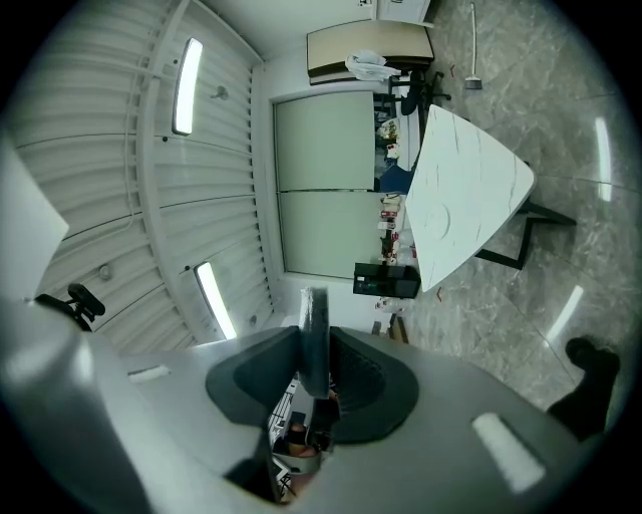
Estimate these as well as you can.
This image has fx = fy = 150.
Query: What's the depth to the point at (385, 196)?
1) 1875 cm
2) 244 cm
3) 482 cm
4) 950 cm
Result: 2)
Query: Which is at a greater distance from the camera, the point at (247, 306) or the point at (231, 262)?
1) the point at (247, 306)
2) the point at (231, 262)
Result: 1)
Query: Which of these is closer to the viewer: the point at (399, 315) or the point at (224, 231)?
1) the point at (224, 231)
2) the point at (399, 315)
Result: 1)
